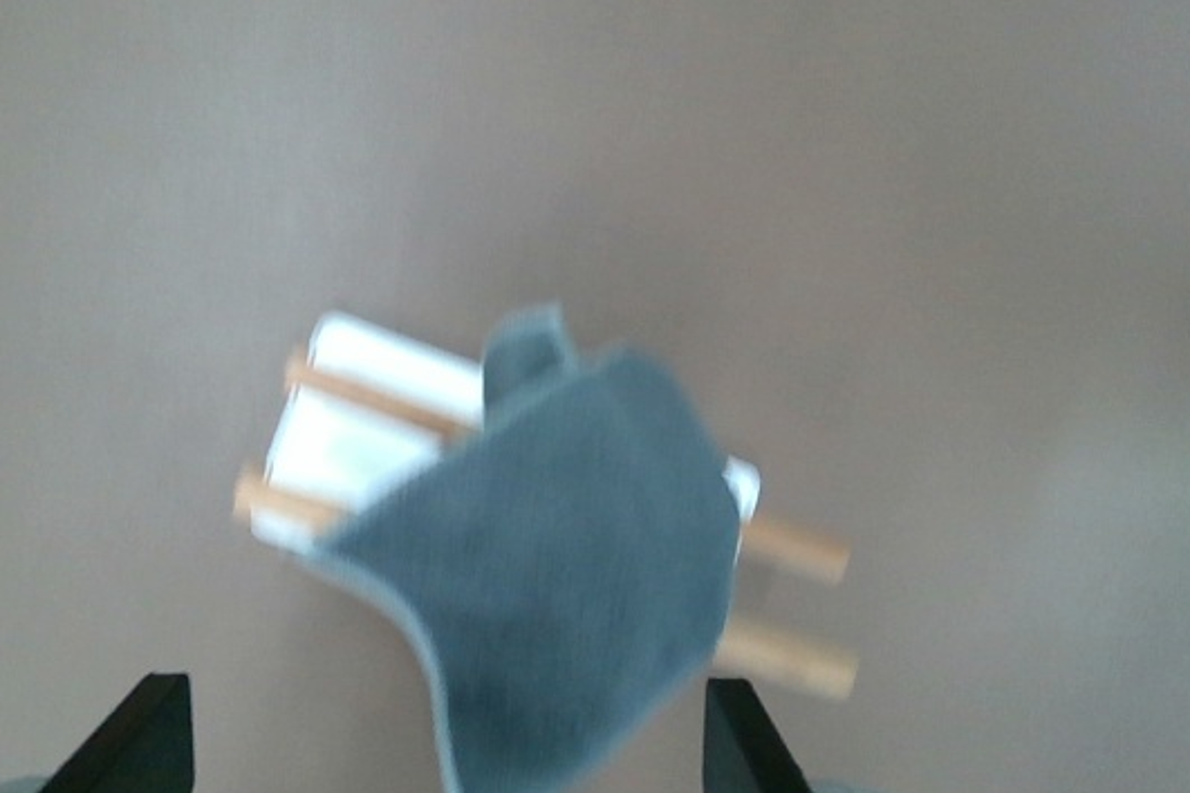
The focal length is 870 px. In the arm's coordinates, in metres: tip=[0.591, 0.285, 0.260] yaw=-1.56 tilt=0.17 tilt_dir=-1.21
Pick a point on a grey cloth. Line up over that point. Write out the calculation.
Grey cloth: pixel (554, 563)
Going straight down, the gripper lands at: (421, 557)
Error right in the image ≈ 0.043 m
Error up in the image ≈ -0.004 m
Image right, in the arm's axes = (cos(yaw), sin(yaw)) = (cos(-1.56), sin(-1.56)) = (0.011, -1.000)
Image up, in the arm's axes = (-sin(yaw), cos(yaw)) = (1.000, 0.011)
Move = error right × image right + error up × image up = 0.043 × (0.011, -1.000) + (-0.004) × (1.000, 0.011) = (-0.004, -0.043) m
Goal = tip + move = (0.591, 0.285) + (-0.004, -0.043) = (0.587, 0.242) m
Distance to move = √((-0.004)² + (-0.043)²) = 0.043 m
Lined up before moving (within 0.02 m)? 0.043 ≥ 0.02, so no
